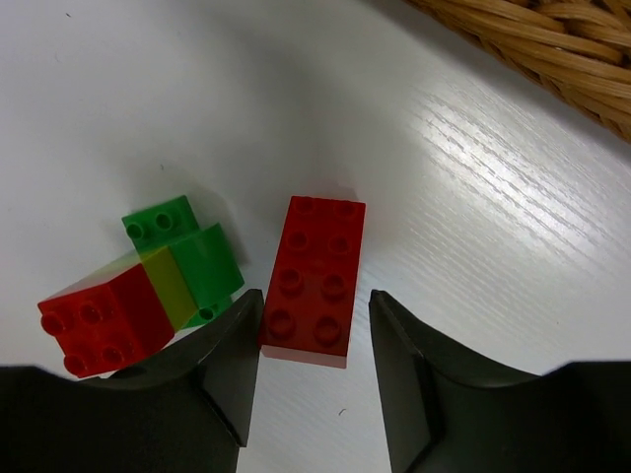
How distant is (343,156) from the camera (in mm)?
165

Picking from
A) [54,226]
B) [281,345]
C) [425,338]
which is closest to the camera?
[425,338]

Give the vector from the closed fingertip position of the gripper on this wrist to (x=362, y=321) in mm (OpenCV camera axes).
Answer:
(22, 18, 41)

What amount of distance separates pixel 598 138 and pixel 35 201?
25.8 cm

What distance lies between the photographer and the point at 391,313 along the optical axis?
11.4cm

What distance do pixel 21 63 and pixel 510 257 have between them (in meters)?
0.235

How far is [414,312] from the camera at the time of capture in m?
0.184

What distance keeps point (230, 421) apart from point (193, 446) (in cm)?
2.7

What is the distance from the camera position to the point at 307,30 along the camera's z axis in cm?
15.1

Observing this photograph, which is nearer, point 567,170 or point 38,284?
point 567,170

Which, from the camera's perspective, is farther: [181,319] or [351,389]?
[351,389]

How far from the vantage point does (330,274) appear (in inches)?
5.37

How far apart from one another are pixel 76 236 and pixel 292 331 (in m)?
0.140

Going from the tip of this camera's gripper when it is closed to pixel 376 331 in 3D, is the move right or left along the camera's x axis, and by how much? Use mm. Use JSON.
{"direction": "right", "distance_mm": 21}

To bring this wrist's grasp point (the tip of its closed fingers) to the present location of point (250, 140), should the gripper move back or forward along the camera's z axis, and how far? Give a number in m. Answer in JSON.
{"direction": "forward", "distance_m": 0.020}

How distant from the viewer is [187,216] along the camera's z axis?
0.181 m

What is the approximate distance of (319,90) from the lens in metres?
0.158

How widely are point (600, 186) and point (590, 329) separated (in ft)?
0.216

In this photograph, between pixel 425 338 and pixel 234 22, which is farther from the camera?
pixel 234 22

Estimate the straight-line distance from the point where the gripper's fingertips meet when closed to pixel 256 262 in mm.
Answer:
50

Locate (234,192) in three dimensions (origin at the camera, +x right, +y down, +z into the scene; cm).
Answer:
(-4.1, -2.2, 17.8)

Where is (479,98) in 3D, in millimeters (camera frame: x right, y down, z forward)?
(61, -56, 150)

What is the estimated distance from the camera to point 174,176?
0.180 metres

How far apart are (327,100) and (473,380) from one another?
5.00 inches

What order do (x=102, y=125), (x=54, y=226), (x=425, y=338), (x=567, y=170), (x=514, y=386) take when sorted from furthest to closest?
(x=54, y=226)
(x=102, y=125)
(x=567, y=170)
(x=425, y=338)
(x=514, y=386)

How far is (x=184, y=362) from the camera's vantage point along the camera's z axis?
8.0cm

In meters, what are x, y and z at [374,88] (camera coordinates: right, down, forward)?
(0.021, -0.061, 0.155)
